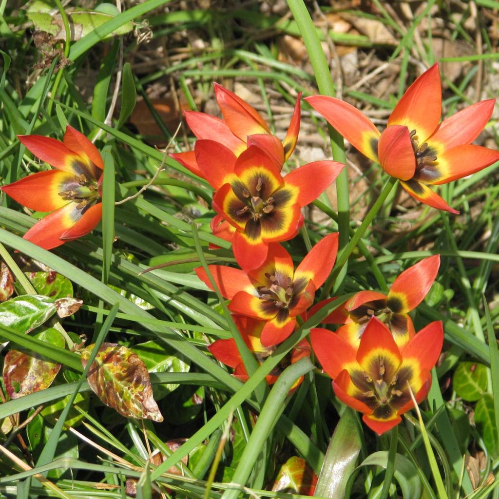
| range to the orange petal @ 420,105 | 46.5cm |
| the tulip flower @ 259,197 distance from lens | 45.7cm |
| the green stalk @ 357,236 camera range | 45.3cm |
